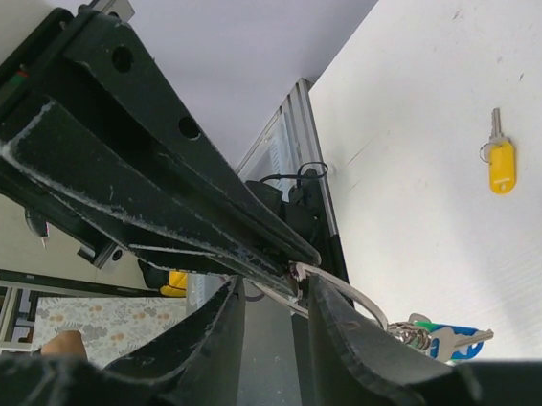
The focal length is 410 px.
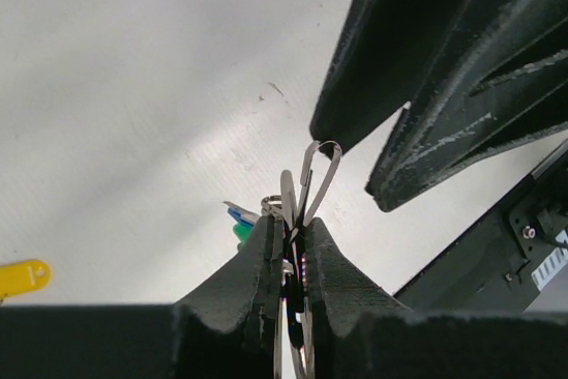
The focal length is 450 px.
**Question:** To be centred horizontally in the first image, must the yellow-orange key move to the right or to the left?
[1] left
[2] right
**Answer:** 1

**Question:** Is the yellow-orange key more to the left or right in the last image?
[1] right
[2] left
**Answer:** 2

